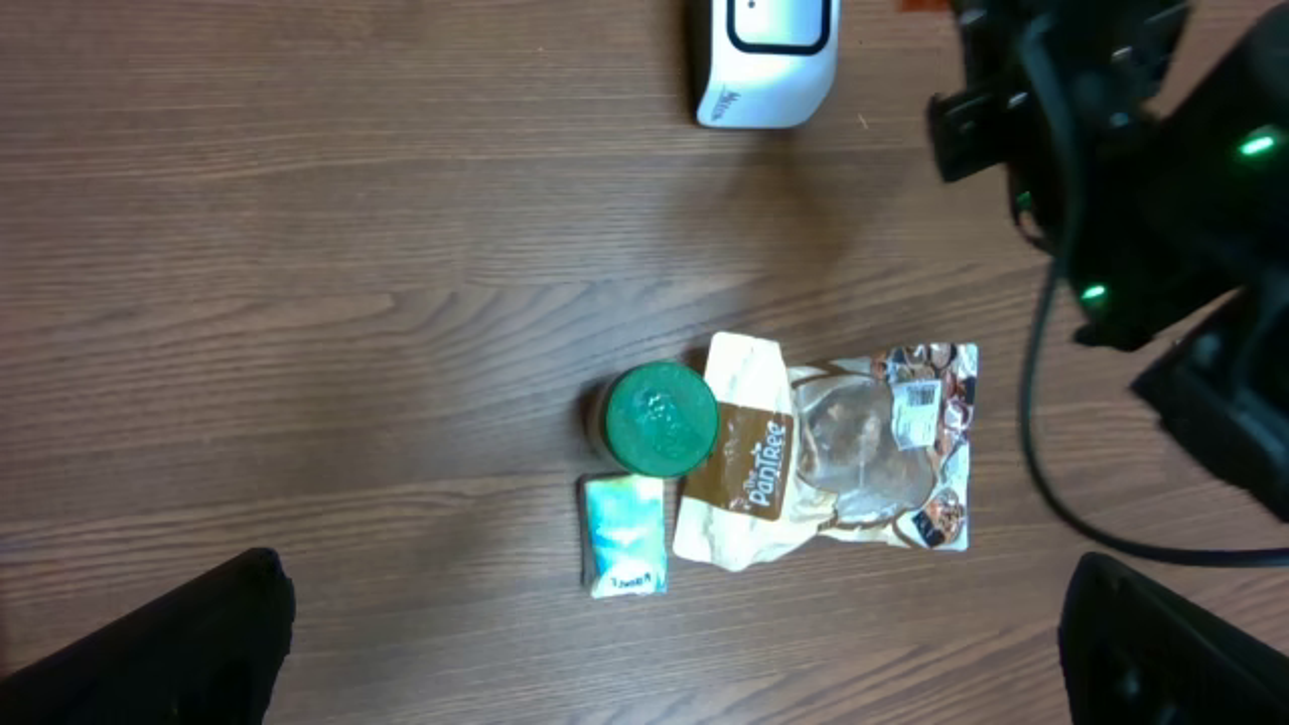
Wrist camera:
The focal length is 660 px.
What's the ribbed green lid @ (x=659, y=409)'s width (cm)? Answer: Approximately 6.5cm.
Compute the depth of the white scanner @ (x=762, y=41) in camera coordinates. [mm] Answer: That's 424mm.
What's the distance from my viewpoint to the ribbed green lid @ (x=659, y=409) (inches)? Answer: 14.6in.
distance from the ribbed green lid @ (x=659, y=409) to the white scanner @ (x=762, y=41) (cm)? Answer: Around 25.2cm, point to point.
